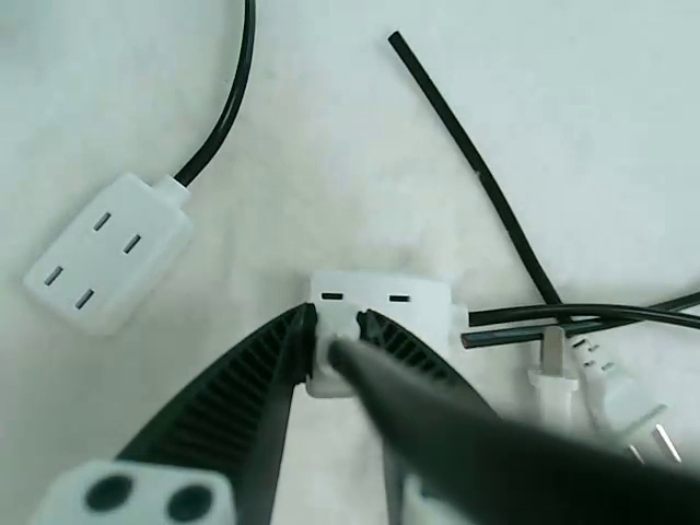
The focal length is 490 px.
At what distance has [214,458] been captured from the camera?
81 millimetres

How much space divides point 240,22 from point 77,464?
0.169m

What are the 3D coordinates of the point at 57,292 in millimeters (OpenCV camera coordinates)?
(-94, 9, 152)

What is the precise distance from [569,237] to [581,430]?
2.79 inches

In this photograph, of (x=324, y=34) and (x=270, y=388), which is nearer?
(x=270, y=388)

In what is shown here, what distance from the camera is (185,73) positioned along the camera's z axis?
18.7 cm

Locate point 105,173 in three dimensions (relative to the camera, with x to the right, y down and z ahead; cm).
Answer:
(-9.2, -3.2, 17.8)

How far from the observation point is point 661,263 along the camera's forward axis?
193 mm

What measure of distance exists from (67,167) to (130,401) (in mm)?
86

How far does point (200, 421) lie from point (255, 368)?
0.061ft

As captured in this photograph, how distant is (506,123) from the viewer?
196 mm

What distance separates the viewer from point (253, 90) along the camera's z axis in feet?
0.619

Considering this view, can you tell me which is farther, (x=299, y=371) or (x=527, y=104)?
(x=527, y=104)

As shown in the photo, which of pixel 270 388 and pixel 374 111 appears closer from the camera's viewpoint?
pixel 270 388

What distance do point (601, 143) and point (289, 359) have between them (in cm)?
15.8

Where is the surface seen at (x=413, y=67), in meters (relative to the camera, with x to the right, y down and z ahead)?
(0.021, -0.077, 0.195)

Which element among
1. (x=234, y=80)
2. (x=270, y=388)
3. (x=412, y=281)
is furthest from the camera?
(x=234, y=80)

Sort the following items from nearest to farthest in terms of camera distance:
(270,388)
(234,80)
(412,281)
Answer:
1. (270,388)
2. (412,281)
3. (234,80)

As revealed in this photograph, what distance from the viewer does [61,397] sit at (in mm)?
165

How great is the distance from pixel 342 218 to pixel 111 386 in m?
0.098

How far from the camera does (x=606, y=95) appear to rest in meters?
0.202

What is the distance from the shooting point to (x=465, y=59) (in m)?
0.199

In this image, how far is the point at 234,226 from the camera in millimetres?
180
